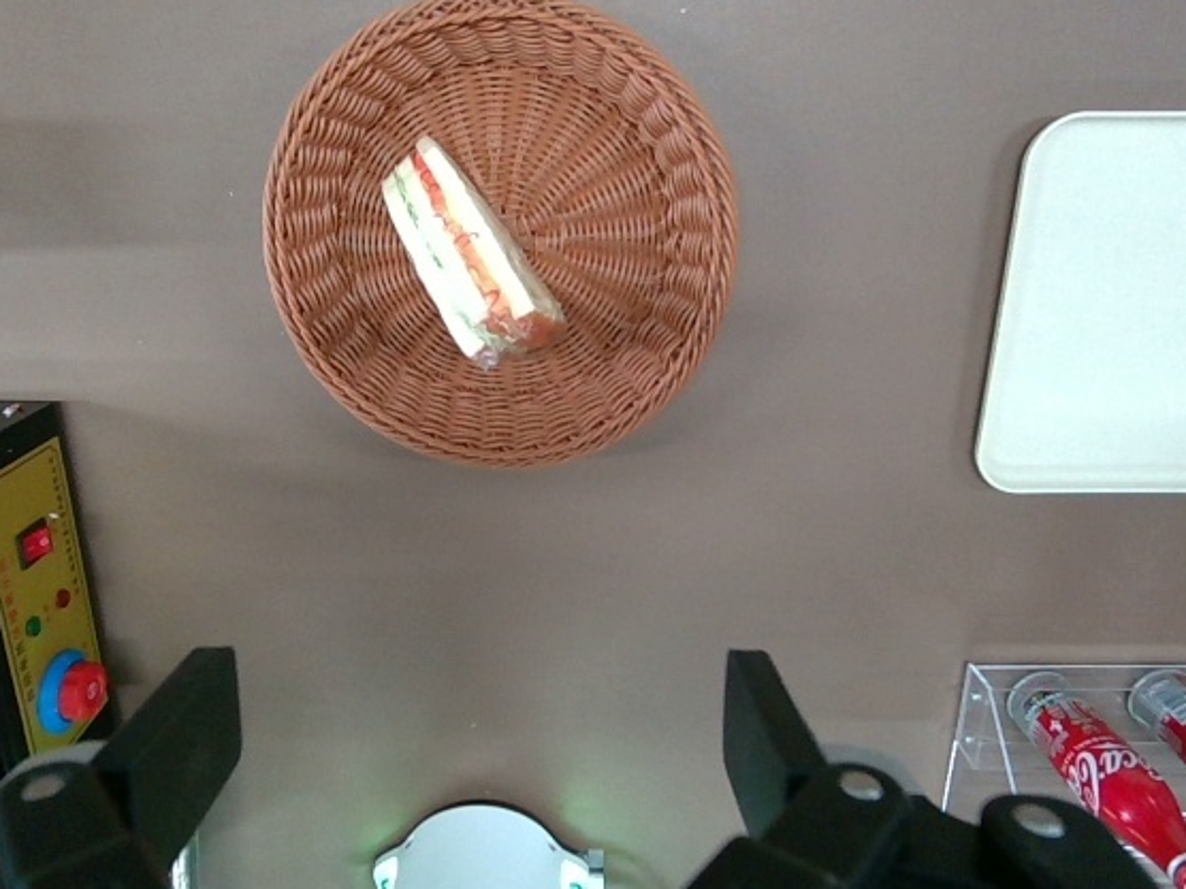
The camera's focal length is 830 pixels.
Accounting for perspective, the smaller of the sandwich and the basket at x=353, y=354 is the sandwich.
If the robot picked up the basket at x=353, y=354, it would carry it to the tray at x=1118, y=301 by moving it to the right in the frame.
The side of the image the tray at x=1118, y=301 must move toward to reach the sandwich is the left.
